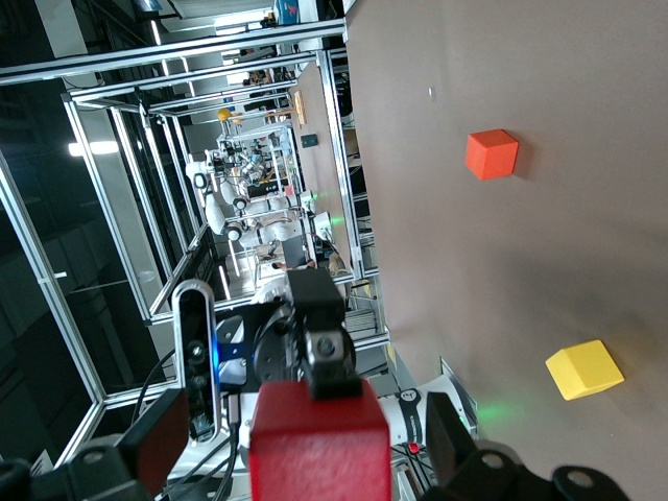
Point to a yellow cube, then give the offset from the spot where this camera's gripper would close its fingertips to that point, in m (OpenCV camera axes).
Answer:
[585,367], offset (0.289, 0.070, 0.284)

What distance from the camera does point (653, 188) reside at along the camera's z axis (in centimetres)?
35.6

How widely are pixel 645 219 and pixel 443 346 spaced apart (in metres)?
0.711

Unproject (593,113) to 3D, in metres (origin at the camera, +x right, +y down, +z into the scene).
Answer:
(0.259, -0.140, 0.404)

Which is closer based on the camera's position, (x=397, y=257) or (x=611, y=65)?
(x=611, y=65)

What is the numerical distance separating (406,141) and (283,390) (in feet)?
2.873

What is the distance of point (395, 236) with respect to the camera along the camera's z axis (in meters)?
1.250

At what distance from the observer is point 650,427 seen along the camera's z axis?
1.372 feet

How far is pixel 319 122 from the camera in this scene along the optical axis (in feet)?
8.005

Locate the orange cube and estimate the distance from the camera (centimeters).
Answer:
(492, 153), 53.3 centimeters

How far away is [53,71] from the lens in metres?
1.221

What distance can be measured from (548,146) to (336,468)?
465mm

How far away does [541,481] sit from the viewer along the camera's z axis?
0.339 feet

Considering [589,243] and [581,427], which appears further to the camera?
[581,427]

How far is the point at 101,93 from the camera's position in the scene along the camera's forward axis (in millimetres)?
1832

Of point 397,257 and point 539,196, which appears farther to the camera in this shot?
point 397,257

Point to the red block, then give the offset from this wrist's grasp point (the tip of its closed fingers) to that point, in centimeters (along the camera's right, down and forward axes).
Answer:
[318, 444], offset (0.4, 1.2, -1.4)

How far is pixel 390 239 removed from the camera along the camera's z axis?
1315mm

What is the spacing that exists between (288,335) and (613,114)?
1.210 ft

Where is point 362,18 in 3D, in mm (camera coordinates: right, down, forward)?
(71, -639, 1095)
